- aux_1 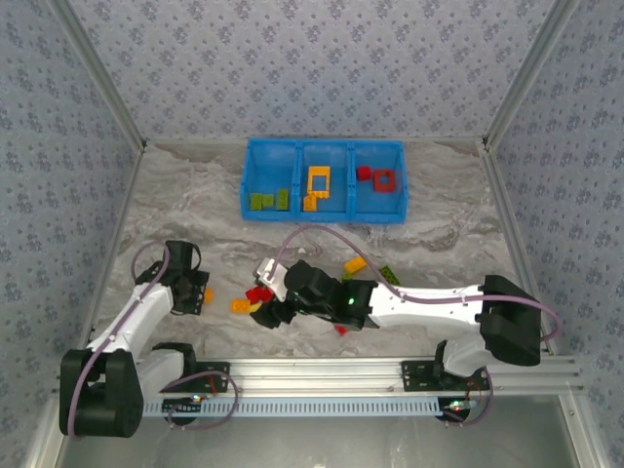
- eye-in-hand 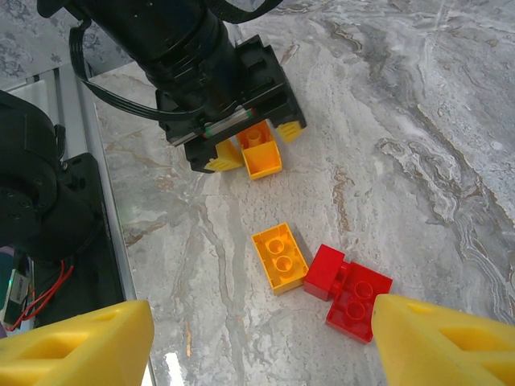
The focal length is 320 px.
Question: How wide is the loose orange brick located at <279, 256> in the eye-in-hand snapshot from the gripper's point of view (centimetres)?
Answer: around 3.2cm

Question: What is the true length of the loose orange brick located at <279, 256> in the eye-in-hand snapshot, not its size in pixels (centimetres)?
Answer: around 5.0cm

